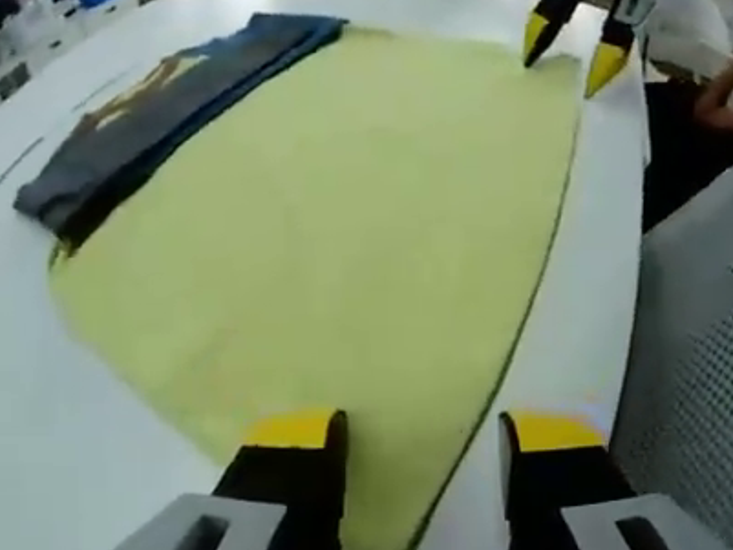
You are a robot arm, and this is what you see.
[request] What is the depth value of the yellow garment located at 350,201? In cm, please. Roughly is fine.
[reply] Roughly 19 cm
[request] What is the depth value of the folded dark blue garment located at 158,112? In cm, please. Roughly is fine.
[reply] Roughly 28 cm
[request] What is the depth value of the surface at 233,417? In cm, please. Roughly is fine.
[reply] Roughly 13 cm
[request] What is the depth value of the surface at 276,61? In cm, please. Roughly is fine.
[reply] Roughly 31 cm
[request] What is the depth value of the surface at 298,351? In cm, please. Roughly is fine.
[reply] Roughly 15 cm
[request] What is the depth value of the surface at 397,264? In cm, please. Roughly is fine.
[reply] Roughly 17 cm
